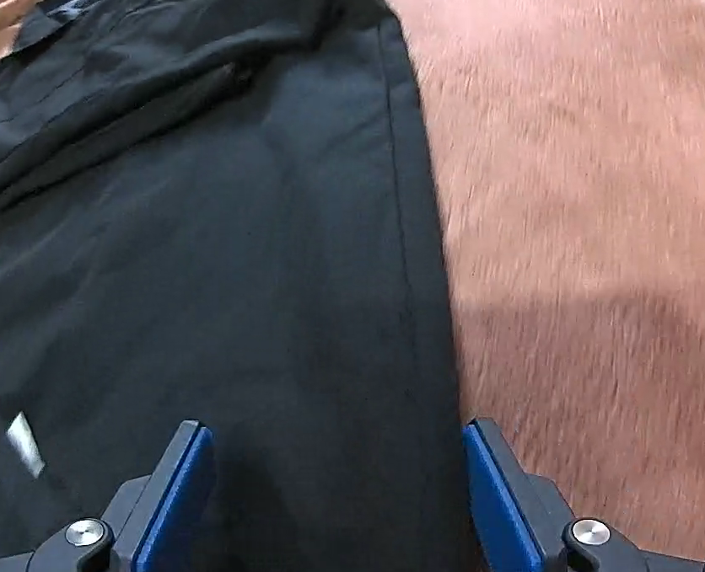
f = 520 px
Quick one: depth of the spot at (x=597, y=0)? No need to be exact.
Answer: I'd say 6 inches.
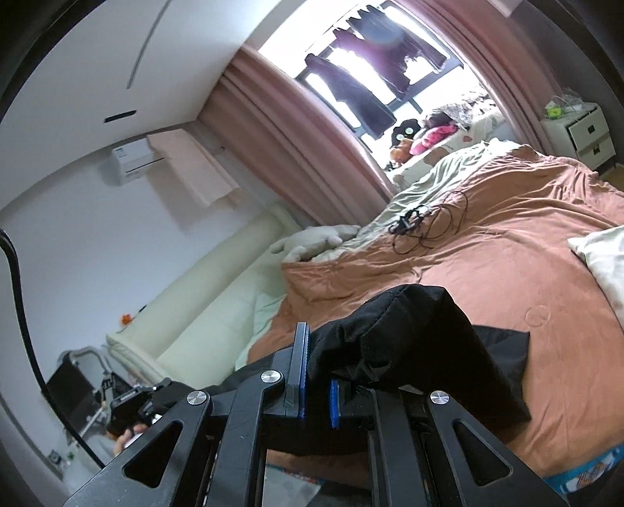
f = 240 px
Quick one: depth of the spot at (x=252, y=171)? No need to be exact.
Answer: I'd say 82 inches.
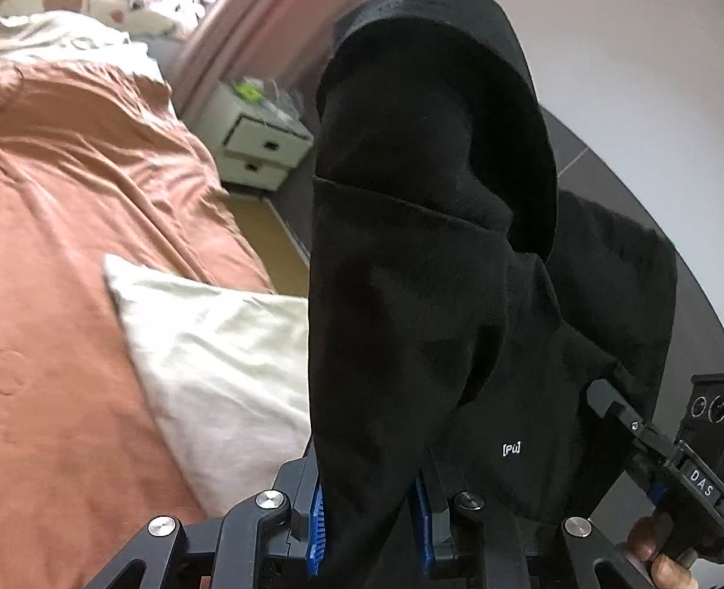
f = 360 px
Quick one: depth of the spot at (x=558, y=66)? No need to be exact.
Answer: I'd say 39 inches.
